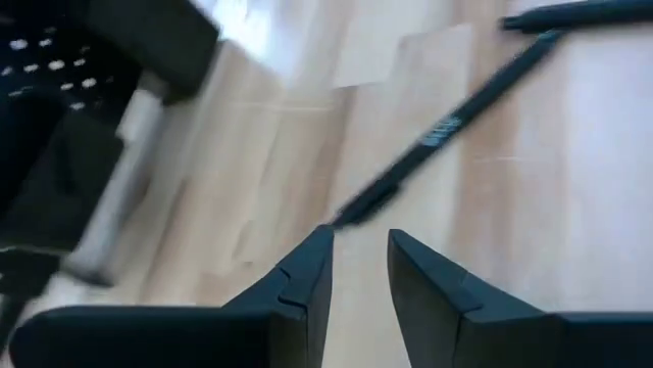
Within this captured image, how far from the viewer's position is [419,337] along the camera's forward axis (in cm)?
7.7

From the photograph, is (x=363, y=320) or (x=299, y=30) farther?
(x=299, y=30)

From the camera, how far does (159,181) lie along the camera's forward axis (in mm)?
293

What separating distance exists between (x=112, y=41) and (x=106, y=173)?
106 mm

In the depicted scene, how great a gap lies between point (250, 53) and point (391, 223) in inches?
8.35

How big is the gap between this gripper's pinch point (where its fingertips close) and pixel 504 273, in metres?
0.068

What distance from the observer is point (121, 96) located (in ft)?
1.086

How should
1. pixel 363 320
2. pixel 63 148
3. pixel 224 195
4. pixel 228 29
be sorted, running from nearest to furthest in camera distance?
pixel 363 320
pixel 63 148
pixel 224 195
pixel 228 29

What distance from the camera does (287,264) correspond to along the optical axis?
0.078 meters

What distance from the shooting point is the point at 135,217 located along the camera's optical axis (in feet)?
0.964

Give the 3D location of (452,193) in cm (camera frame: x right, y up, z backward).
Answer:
(5.8, -0.3, -15.7)

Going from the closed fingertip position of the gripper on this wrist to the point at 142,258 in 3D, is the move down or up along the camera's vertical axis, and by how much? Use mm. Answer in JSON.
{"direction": "down", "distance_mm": 38}

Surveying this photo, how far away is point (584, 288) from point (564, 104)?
79 mm

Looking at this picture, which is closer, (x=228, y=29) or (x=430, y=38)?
(x=430, y=38)

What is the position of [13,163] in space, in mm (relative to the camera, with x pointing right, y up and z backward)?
(-243, 18, -252)

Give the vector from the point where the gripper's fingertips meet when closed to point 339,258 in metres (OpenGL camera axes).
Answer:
(-0.005, -0.019, -0.066)

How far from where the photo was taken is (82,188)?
20.4 centimetres

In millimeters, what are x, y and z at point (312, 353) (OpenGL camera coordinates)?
(-4, -35, -70)

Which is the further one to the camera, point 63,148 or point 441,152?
point 63,148

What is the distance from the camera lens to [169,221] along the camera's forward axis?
26.4 cm

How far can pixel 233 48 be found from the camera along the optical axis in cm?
31.1

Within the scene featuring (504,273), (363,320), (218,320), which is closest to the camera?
(218,320)

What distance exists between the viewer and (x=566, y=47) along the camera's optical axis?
0.504ft

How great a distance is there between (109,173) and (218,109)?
3.98 inches

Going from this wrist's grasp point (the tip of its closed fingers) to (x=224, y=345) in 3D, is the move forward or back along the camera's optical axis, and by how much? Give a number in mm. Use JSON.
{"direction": "back", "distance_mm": 75}

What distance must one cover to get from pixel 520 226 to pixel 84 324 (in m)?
0.147

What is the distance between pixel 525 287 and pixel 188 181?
24.4cm
